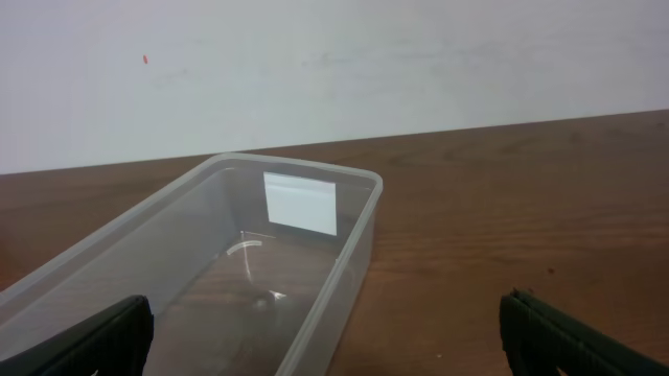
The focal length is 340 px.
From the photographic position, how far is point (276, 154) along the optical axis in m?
0.584

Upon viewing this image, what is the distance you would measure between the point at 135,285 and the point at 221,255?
95mm

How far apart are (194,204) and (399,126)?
399 mm

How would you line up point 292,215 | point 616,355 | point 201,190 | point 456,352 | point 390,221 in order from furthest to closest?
point 390,221 → point 292,215 → point 201,190 → point 456,352 → point 616,355

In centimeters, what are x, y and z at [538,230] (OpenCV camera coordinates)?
(22.9, 4.7, 38.3)

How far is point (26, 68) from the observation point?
19.58 inches

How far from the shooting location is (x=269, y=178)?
1.162 ft

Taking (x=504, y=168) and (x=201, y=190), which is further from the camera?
(x=504, y=168)

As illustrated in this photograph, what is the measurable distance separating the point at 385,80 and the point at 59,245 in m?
0.509

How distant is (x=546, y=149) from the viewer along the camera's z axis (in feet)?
1.835

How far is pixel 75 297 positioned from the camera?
24.1 cm

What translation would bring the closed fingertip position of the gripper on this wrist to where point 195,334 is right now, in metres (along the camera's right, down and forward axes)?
(-0.118, 0.089, 0.188)

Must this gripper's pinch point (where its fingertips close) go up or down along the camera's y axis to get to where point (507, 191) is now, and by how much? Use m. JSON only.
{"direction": "up", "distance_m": 0.030}

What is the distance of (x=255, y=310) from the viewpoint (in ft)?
0.992

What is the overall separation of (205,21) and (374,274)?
0.436 m

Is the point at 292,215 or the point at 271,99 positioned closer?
the point at 292,215

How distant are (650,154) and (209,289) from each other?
2.193ft

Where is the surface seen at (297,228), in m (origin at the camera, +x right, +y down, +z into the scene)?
(-0.045, 0.045, 0.383)

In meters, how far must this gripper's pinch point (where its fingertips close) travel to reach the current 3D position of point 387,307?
0.222

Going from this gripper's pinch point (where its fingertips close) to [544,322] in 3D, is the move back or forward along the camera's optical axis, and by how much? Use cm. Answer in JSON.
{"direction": "back", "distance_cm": 2.0}

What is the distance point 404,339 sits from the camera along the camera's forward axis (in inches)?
10.71

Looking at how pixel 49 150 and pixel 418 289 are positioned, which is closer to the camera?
pixel 418 289

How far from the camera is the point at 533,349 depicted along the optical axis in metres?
0.080

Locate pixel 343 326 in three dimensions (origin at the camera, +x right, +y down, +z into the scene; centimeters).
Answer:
(0.5, 11.5, 28.2)

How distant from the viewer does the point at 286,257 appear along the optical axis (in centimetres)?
36.2

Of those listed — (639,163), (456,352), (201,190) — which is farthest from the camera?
(639,163)

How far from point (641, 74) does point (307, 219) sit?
706mm
